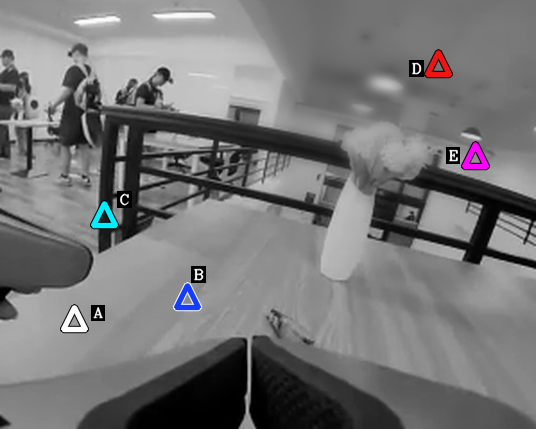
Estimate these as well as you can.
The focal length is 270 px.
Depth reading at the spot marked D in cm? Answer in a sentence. I'd say 411.3 centimetres.
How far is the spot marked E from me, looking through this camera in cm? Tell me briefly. Approximately 559.7 centimetres.
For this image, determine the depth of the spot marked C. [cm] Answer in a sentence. It's about 116.8 centimetres away.
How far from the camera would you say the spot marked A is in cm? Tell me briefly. Maybe 26.7 centimetres.
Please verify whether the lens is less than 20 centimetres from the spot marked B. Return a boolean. false
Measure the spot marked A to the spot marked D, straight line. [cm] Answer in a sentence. It comes to 584.7 centimetres.
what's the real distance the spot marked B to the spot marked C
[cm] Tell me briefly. Just about 104.7 centimetres.
